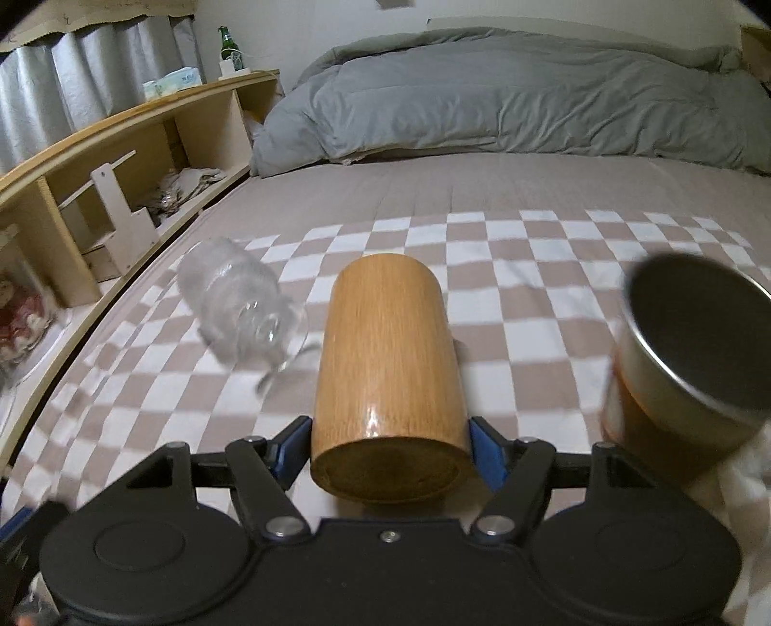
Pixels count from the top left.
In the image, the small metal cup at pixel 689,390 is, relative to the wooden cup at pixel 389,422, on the right.
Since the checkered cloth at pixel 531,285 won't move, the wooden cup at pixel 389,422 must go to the right in the image to meet it.
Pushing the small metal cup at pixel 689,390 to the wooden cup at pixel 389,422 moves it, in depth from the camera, farther
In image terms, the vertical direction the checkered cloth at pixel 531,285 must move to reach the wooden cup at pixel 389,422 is down.
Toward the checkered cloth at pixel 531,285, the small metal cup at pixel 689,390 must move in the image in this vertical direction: up.
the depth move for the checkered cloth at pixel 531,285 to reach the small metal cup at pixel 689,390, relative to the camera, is closer
